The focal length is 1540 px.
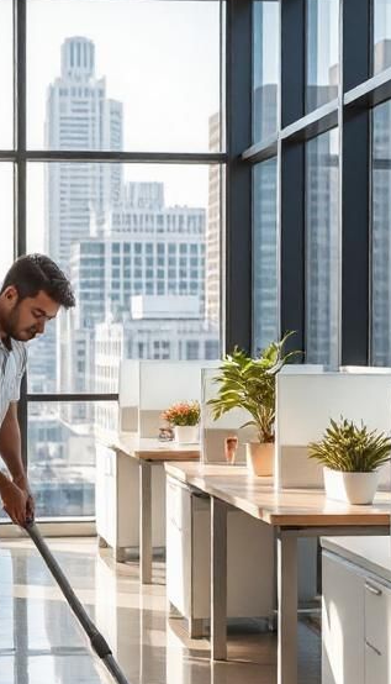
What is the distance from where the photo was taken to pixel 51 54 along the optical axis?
10.3 metres

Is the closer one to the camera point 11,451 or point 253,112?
point 11,451

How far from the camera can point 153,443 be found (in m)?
8.61

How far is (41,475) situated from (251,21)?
335cm

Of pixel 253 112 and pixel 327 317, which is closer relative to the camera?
pixel 327 317

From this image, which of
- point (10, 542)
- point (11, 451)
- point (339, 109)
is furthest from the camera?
point (10, 542)

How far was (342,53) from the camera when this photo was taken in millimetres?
7843

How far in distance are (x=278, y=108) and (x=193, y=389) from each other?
1.77m

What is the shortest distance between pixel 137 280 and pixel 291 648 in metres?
5.54

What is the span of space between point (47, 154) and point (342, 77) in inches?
119

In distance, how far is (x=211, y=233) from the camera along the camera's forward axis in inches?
414

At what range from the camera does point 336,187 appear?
8.31 meters

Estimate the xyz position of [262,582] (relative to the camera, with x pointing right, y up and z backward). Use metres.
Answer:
(0.29, -1.06, -6.78)

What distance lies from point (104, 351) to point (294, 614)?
214 inches

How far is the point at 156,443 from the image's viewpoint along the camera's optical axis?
28.3 feet

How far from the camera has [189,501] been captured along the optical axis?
269 inches

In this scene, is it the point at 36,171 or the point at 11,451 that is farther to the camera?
the point at 36,171

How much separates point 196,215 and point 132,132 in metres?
0.71

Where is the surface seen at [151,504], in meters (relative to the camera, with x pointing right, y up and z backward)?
(-0.24, -0.87, -8.22)

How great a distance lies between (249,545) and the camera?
672 centimetres

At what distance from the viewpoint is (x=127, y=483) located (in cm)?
899

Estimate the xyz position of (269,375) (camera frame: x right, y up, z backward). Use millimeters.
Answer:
(327, -151, -6818)

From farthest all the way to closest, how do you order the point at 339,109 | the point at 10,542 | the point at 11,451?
the point at 10,542
the point at 339,109
the point at 11,451
